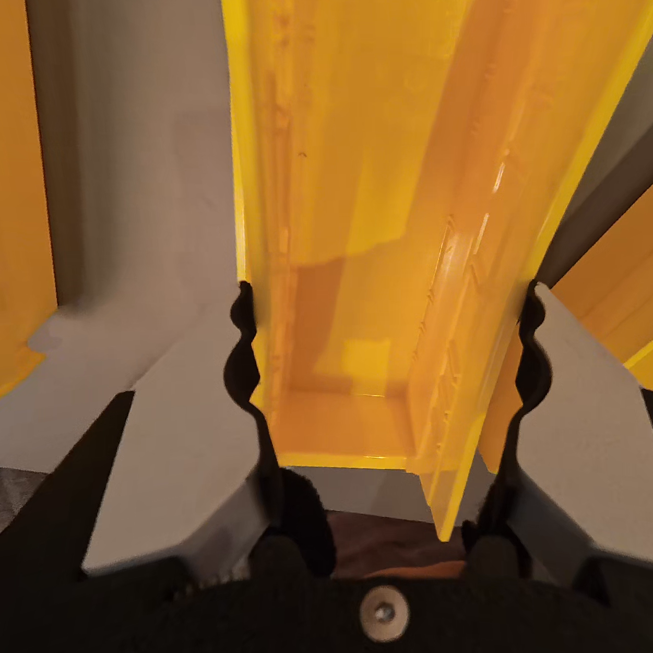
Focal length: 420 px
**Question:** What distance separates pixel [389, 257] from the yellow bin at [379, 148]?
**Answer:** 2.3 inches.

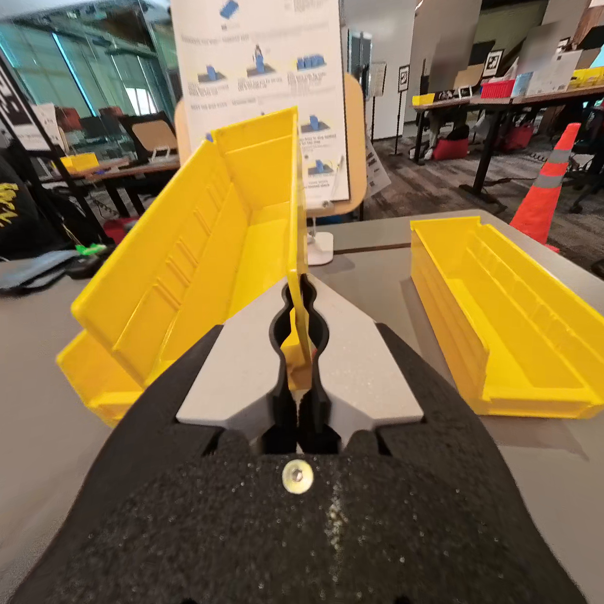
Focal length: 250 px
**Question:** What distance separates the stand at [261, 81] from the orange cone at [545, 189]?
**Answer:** 68.3 inches.

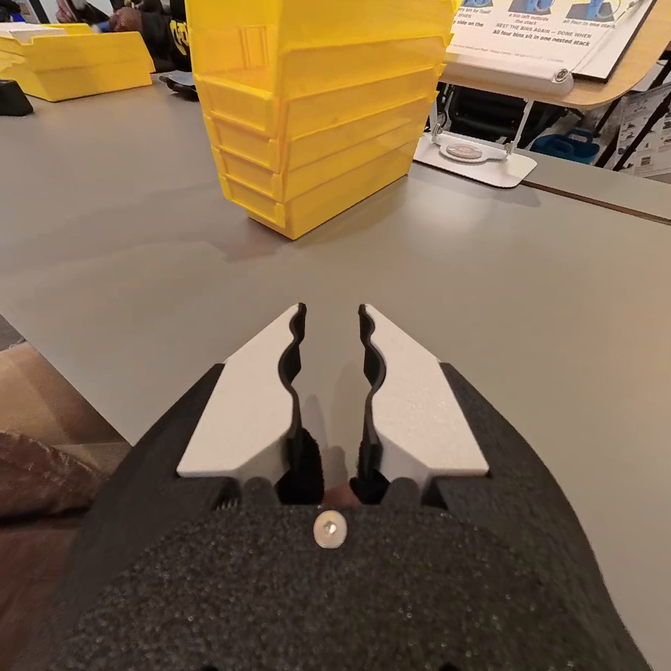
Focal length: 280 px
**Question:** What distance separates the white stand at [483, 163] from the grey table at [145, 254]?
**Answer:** 21.1 inches.

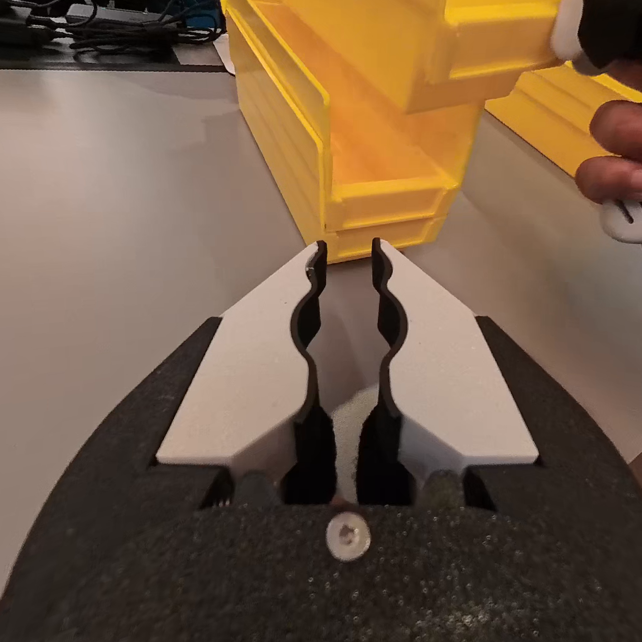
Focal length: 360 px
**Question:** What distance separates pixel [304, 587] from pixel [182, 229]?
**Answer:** 10.9 inches.

